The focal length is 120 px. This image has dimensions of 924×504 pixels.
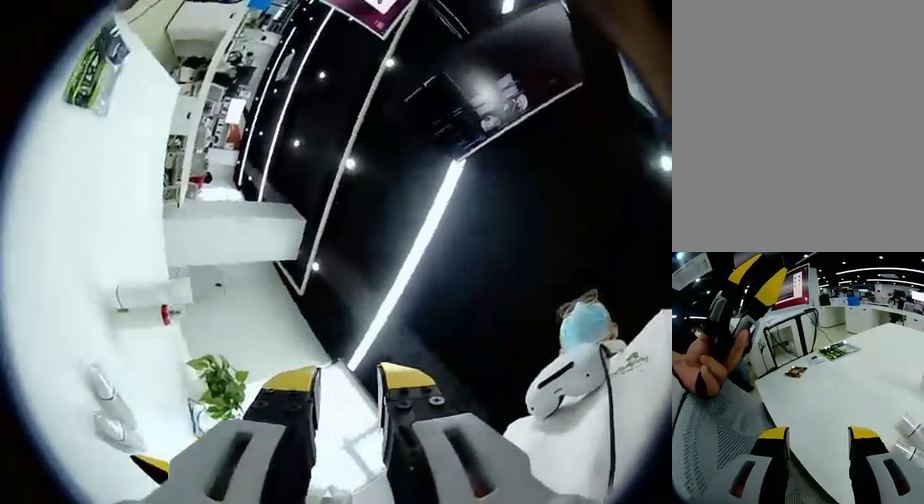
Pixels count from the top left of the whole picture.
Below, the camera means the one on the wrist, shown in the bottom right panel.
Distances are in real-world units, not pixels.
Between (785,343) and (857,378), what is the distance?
2.03 meters

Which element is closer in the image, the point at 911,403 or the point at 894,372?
the point at 911,403

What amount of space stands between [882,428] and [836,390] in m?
0.15

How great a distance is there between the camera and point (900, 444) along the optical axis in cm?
11.7

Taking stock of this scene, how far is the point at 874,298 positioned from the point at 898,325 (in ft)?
16.71

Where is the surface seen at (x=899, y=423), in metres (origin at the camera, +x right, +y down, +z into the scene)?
(0.197, 0.095, 0.160)

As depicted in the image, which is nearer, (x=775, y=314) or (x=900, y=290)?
(x=775, y=314)

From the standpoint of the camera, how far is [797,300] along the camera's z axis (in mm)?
502

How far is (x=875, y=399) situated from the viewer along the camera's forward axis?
229mm

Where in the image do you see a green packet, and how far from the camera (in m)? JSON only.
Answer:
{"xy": [834, 350], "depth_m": 0.469}

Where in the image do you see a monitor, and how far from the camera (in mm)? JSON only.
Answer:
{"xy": [798, 285], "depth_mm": 458}

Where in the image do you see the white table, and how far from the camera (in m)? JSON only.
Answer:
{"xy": [862, 389], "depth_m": 0.266}

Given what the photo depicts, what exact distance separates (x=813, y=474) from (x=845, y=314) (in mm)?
3117

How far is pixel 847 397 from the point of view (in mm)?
262

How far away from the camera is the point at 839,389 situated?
0.952ft

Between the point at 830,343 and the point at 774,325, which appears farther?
the point at 830,343

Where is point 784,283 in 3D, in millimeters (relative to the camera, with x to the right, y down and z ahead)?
(-107, -529, 521)

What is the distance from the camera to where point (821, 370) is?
38.1 centimetres

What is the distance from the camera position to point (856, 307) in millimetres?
2128

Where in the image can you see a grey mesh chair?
[710,440]

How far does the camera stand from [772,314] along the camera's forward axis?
586 millimetres
